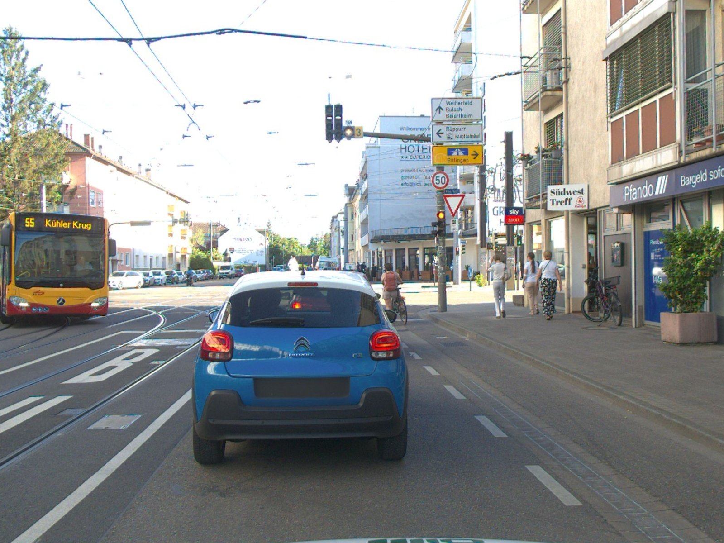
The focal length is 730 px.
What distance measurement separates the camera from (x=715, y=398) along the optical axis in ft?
24.9

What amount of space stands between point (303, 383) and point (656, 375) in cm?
559

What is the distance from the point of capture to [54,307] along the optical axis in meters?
20.1

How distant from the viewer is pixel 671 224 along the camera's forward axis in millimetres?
13971

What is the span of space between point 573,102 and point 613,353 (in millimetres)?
9641

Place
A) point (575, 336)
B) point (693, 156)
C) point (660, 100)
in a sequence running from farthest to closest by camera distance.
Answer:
point (575, 336) → point (660, 100) → point (693, 156)

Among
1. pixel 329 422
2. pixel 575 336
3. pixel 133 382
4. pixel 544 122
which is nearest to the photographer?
pixel 329 422

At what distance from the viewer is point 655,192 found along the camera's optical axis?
1346cm

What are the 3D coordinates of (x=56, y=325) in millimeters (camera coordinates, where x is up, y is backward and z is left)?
(-1419, -20577, 8456)

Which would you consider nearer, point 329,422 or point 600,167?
point 329,422

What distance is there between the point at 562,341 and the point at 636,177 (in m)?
3.44

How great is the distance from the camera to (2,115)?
60.0 meters

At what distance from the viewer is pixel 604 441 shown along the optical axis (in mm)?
6535

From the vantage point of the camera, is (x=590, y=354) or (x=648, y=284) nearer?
(x=590, y=354)

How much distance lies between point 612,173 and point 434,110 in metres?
9.67

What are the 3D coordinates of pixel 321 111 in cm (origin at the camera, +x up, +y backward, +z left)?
(494, -2372, 130)

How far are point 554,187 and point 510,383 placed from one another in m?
9.74

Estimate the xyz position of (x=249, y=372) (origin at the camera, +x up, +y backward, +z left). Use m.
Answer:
(-0.71, -5.43, 0.83)

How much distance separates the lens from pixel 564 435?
268 inches

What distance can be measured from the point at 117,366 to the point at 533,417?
6.97 meters

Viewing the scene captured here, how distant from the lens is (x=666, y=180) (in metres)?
13.0

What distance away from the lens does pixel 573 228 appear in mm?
19368
